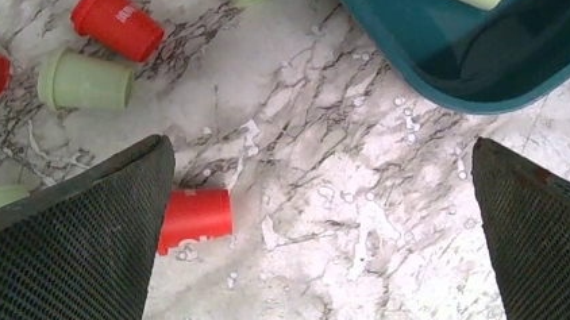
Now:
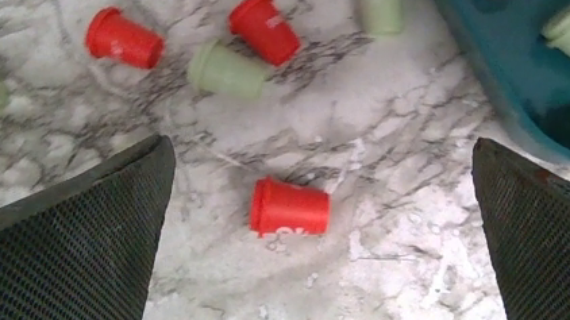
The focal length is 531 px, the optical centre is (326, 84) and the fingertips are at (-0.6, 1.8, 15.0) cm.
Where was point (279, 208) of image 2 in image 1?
[178, 219]
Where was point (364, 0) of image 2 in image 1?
out of view
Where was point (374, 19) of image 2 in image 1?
out of view
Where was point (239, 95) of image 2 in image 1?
[105, 103]
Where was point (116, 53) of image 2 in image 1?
out of view
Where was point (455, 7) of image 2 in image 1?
out of view
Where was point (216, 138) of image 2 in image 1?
[95, 154]
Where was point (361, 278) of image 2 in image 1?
[282, 267]
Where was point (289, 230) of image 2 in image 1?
[193, 240]
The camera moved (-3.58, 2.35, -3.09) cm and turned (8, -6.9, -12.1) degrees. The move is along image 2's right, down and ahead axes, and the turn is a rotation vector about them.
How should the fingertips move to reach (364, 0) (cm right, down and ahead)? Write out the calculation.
Same point in image 1: out of view, so can't triangulate
Depth ≈ 33.7 cm
Right of the camera = (x − centre x) × depth ÷ focal length = (364 − 326) × 33.7 ÷ 531 = 2.4 cm
Down from the camera = (y − centre y) × depth ÷ focal length = (0 − 84) × 33.7 ÷ 531 = -5.3 cm
Offset = (right, down, depth) − fingertips = (2.4, -5.3, 33.7) − (-0.6, 1.8, 15.0) = (3.0, -7.1, 18.7) cm
Between the fingers? no
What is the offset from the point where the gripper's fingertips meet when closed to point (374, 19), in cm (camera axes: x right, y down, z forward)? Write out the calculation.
Same point in image 1: out of view, so can't triangulate
Depth ≈ 33.3 cm
Right of the camera = (x − centre x) × depth ÷ focal length = (374 − 326) × 33.3 ÷ 531 = 3.0 cm
Down from the camera = (y − centre y) × depth ÷ focal length = (19 − 84) × 33.3 ÷ 531 = -4.1 cm
Offset = (right, down, depth) − fingertips = (3.0, -4.1, 33.3) − (-0.6, 1.8, 15.0) = (3.6, -5.9, 18.3) cm
Between the fingers? no
